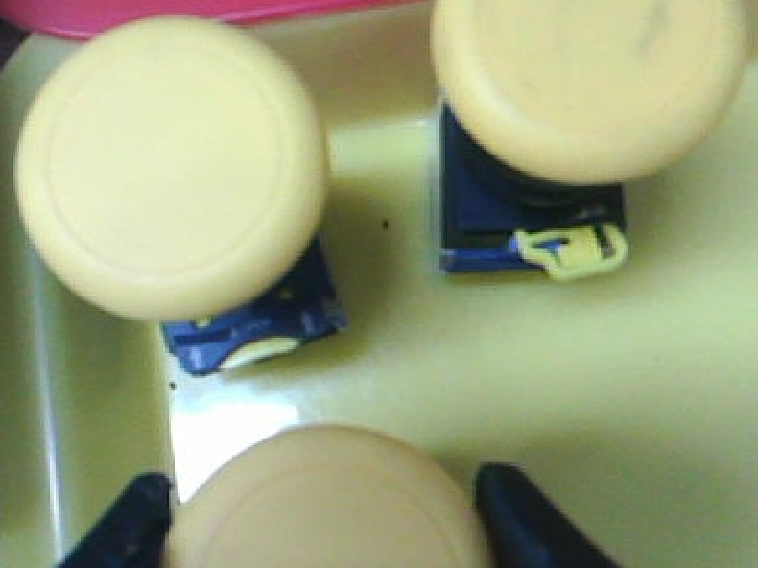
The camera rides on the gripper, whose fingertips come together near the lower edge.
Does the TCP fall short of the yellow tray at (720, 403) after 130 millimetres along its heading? No.
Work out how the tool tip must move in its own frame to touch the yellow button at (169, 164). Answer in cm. left by 2, then up by 4, then forward by 1
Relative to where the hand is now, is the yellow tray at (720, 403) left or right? right
